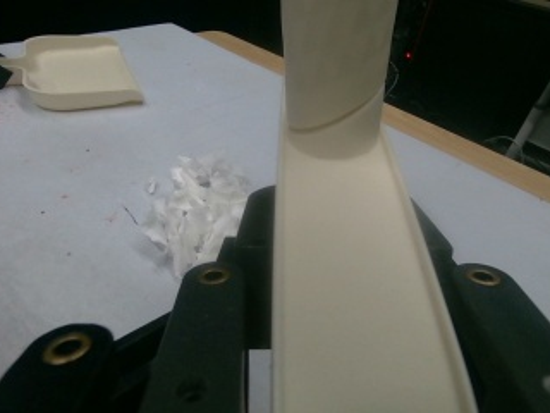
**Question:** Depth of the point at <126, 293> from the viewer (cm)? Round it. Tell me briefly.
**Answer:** Approximately 22 cm.

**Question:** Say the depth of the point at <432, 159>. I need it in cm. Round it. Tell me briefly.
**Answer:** Estimated at 37 cm.

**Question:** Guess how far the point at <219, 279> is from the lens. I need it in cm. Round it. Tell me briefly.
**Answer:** The camera is 7 cm from the point at <219, 279>.

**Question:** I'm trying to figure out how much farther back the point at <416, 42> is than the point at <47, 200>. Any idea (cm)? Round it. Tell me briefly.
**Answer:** Something like 151 cm.

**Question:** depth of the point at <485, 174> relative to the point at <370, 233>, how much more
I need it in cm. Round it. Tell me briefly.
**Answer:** By about 28 cm.

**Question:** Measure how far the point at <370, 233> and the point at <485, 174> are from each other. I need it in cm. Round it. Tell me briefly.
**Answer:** 34 cm

